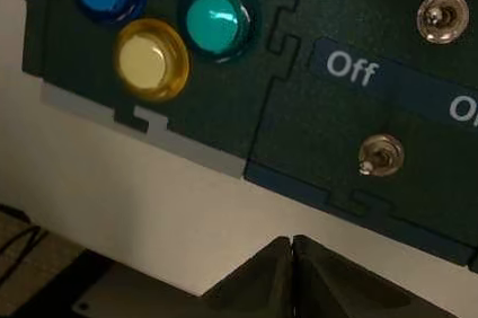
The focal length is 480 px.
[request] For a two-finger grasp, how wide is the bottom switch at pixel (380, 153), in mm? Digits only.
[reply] 17
